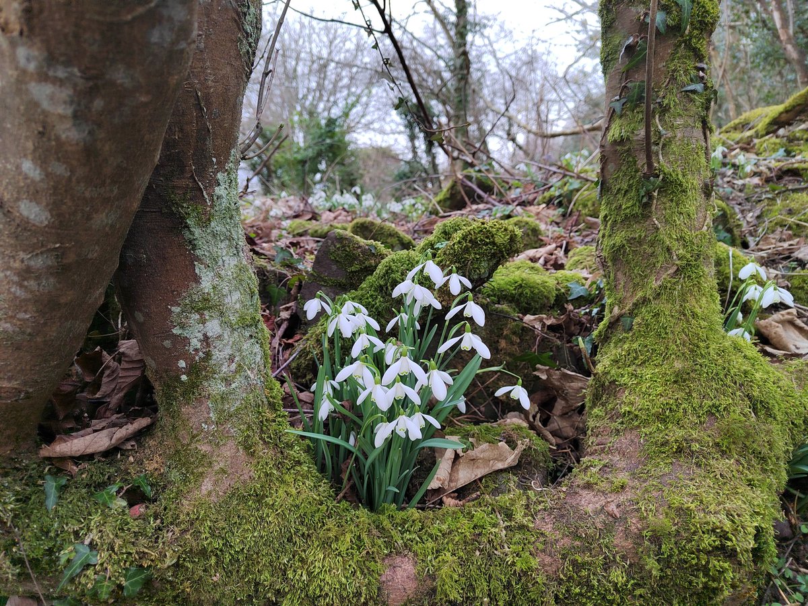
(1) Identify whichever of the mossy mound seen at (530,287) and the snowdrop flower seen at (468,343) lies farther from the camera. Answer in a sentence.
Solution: The mossy mound is further.
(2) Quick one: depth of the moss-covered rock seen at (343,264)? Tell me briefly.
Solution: Roughly 70.4 cm.
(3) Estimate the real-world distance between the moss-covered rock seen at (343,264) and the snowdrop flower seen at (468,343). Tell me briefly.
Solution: 28.6 cm
